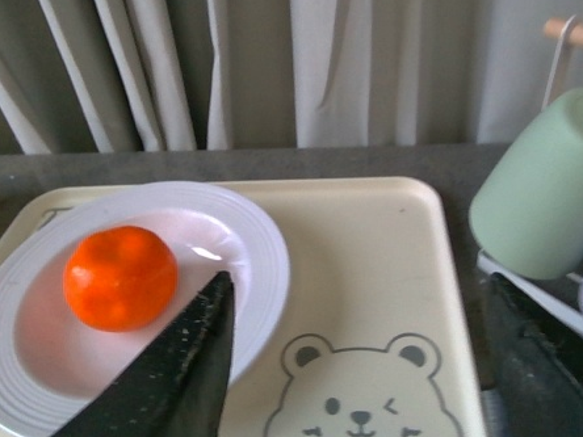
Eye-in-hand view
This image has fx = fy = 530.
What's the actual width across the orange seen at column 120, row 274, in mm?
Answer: 74 mm
